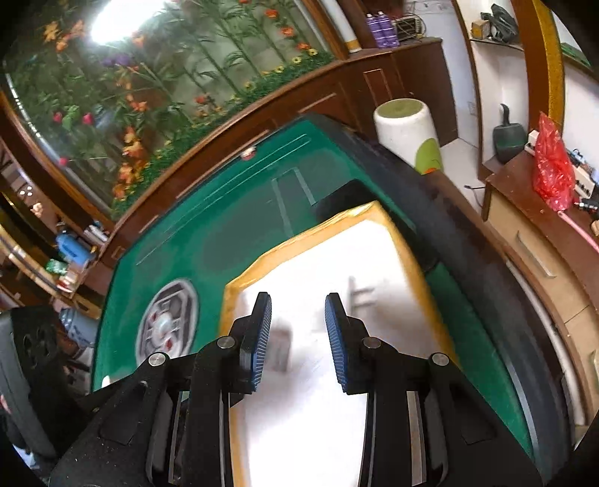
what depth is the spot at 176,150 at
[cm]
It's about 110.2 cm away.

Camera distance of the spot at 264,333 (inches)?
The spot at 264,333 sits about 3.6 in away.

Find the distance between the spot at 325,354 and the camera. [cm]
The spot at 325,354 sits about 17.5 cm away.

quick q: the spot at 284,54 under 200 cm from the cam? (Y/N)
Y.

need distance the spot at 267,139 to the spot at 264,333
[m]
It comes to 0.555 m.

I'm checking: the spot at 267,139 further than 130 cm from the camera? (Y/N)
N.

